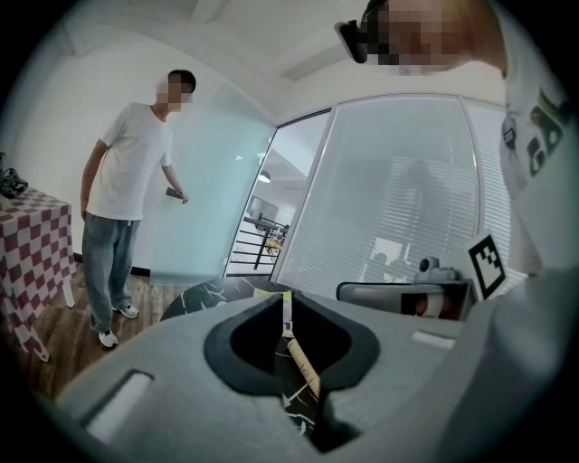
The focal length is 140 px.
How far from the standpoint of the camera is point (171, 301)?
102.7 centimetres

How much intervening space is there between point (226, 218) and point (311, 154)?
1.641 meters

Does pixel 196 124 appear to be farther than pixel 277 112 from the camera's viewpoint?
No

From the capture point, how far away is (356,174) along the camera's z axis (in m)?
0.805

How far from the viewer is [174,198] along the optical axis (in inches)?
43.00

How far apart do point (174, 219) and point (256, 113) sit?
157.2cm

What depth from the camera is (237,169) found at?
4.857 ft

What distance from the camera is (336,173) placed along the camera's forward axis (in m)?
0.906

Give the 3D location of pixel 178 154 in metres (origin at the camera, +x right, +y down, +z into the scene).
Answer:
(-1.064, -0.727, 0.998)

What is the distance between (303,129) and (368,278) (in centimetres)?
180.7

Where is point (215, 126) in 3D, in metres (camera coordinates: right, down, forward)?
(-0.783, -1.102, 1.141)

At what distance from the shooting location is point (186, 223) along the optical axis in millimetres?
1249

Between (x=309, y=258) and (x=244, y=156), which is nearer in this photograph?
(x=309, y=258)

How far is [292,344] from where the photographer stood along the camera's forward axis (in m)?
0.337

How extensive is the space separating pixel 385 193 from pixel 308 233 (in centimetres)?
55.1

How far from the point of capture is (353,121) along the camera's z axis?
0.883 m

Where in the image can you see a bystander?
(128, 199)

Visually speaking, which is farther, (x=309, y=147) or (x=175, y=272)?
(x=309, y=147)
